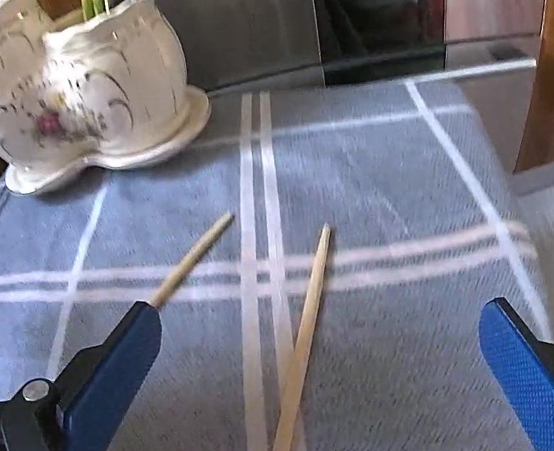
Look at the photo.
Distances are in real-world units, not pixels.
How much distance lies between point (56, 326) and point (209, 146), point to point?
About 16.6 cm.
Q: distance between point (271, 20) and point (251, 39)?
About 3.7 cm.
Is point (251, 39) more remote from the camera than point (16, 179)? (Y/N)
Y.
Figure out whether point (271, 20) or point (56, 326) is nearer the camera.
Point (56, 326).
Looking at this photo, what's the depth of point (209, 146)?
About 28.8 cm.
